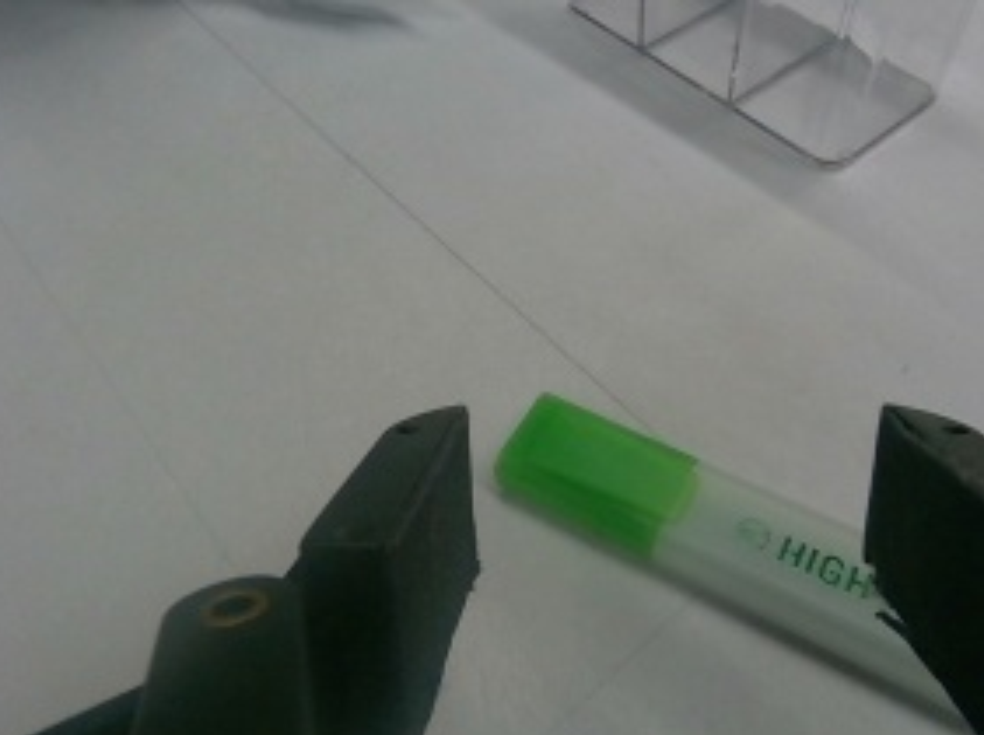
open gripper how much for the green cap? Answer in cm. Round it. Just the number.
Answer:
2
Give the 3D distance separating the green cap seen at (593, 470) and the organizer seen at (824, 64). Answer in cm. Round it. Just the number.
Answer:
15
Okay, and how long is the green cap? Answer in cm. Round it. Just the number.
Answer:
4
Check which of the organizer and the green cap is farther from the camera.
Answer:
organizer
